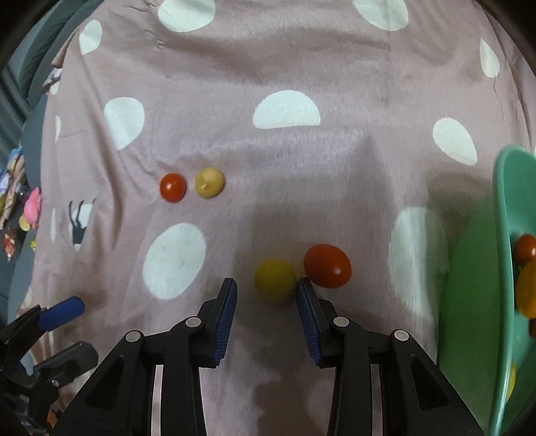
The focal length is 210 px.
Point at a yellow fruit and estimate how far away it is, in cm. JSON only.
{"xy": [275, 278], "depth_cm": 11.4}
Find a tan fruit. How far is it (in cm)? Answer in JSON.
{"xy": [209, 183], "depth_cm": 17.1}
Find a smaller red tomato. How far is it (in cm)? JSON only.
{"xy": [173, 187], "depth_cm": 18.4}
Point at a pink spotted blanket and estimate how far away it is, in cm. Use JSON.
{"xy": [302, 168], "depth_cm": 15.8}
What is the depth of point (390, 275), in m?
0.091
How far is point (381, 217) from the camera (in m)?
0.108
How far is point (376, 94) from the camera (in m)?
0.165
